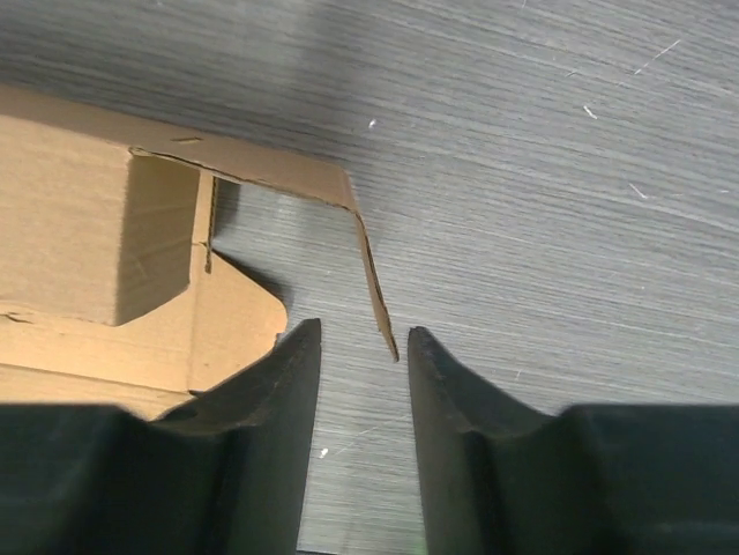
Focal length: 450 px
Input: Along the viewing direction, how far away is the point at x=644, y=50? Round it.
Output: 7 inches
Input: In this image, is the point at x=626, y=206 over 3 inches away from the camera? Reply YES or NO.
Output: YES
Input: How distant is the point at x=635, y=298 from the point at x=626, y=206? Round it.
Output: 2 inches
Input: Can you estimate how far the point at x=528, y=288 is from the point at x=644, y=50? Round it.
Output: 5 inches
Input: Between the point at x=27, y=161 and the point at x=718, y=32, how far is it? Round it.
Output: 10 inches
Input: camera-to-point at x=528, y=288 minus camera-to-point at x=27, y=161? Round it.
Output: 5 inches
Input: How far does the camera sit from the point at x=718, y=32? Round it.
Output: 7 inches
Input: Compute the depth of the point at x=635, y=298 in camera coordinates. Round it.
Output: 10 inches
